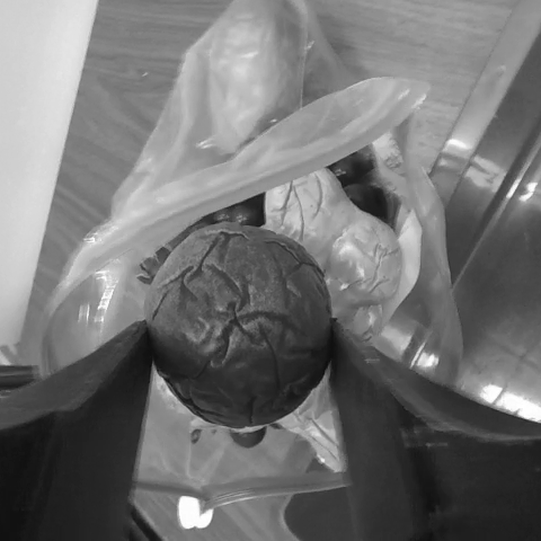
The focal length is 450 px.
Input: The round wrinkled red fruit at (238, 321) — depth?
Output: 12.2 cm.
